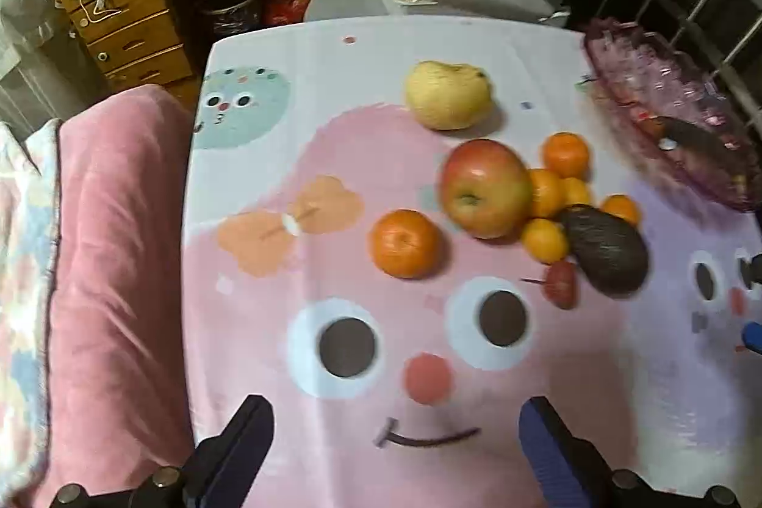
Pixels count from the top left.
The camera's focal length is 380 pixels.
the orange at x=406, y=240 breadth (meters):
0.05
the orange at x=406, y=240 / the apple at x=484, y=180 distance (meters):
0.07
